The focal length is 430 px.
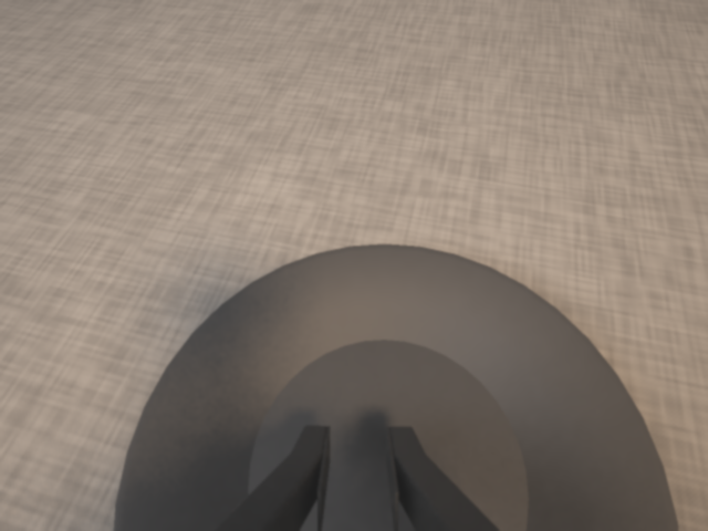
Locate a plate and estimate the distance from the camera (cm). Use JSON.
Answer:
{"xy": [394, 365], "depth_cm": 17.3}

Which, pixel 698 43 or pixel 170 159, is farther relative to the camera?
pixel 698 43

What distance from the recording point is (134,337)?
0.617 ft

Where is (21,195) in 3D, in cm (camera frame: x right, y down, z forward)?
(-18.6, -3.9, 23.9)

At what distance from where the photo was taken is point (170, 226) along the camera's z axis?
0.731ft

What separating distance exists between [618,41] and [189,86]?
0.985 feet

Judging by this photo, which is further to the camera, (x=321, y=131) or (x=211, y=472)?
(x=321, y=131)

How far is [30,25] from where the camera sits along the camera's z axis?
34.4cm

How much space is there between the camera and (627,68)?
28.4cm

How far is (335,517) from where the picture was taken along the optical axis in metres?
0.14

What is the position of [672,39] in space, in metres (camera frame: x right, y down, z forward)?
(0.223, -0.159, 0.300)

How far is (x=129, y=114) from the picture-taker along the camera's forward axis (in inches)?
10.86

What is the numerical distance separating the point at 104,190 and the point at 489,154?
21.7 cm

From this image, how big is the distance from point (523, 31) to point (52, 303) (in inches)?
13.55

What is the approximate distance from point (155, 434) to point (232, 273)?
8.0cm

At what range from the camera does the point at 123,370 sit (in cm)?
18.0

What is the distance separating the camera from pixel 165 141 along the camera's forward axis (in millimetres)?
260
